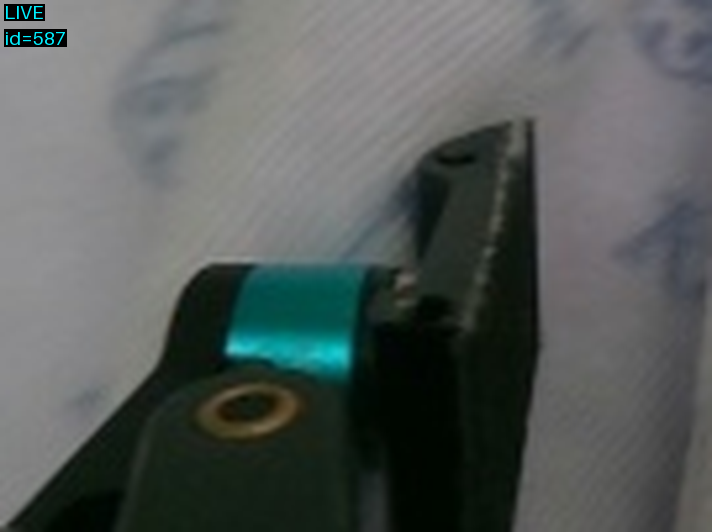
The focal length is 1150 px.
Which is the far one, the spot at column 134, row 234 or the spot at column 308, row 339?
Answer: the spot at column 134, row 234
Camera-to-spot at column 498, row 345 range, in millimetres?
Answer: 80 mm
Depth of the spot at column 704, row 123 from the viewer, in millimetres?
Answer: 99 mm
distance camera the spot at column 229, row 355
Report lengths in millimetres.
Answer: 80 mm
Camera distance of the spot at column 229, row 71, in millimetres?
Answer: 110 mm
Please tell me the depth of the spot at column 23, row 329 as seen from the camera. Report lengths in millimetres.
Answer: 104 mm
